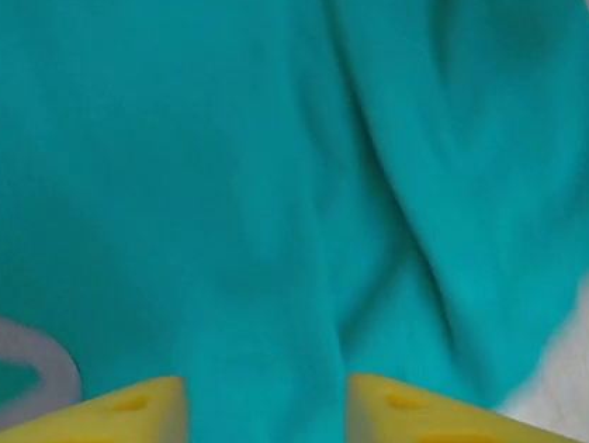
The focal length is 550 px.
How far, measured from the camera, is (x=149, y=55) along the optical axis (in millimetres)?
189

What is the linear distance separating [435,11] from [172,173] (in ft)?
0.395

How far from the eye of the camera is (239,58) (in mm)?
195

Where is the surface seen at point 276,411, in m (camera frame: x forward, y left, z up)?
(0.182, 0.006, -0.062)

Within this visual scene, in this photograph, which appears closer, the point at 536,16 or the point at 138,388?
the point at 138,388

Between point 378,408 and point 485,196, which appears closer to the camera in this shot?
point 378,408

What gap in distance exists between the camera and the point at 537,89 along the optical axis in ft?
0.752

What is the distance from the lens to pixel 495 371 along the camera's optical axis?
20.0 cm

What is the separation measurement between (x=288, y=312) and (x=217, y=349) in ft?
0.086

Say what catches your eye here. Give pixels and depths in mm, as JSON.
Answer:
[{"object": "teal cloth", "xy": [221, 113], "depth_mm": 190}]

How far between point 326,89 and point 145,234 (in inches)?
3.31

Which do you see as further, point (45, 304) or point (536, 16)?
point (536, 16)

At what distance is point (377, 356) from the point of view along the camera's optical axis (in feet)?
0.615

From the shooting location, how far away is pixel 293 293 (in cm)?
18.5

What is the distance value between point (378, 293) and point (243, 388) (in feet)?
0.182

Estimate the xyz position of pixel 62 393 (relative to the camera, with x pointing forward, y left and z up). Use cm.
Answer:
(16.7, 7.2, -5.3)

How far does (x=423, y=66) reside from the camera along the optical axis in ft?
0.697

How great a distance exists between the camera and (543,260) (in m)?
0.211
